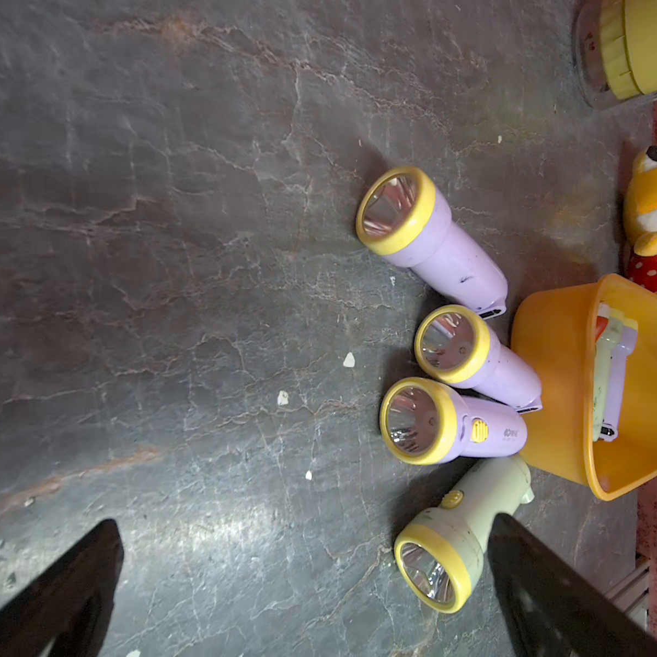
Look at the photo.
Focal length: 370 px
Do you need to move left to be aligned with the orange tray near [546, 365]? No
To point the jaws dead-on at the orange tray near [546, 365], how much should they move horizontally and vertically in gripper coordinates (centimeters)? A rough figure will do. Move the gripper 19 centimeters right and 7 centimeters down.
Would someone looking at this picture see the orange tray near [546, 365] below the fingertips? No.
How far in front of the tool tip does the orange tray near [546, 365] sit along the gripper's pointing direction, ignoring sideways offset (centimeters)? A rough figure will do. 18 centimeters ahead.
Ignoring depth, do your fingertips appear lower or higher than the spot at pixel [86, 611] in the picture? The fingertips are higher in the picture.
